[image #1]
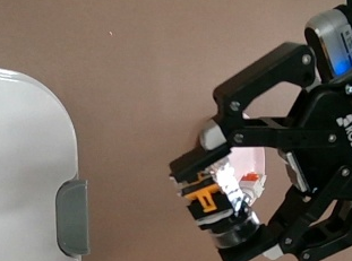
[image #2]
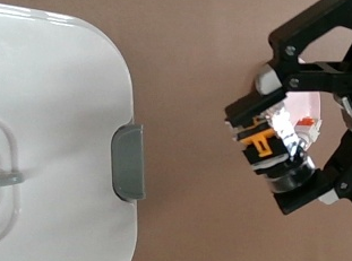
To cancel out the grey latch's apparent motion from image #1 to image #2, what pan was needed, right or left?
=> right
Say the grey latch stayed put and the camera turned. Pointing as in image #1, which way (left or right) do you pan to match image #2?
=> left
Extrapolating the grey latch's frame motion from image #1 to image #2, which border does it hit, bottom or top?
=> top
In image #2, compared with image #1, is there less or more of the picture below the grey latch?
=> more
